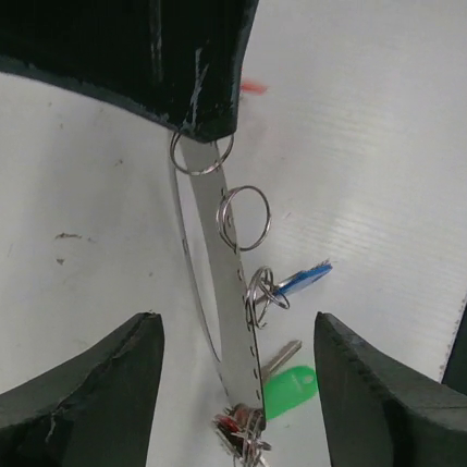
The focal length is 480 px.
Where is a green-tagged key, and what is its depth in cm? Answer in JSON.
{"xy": [291, 386], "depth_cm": 26.4}
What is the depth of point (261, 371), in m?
0.268
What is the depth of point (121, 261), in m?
0.288
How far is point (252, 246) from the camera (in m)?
0.272
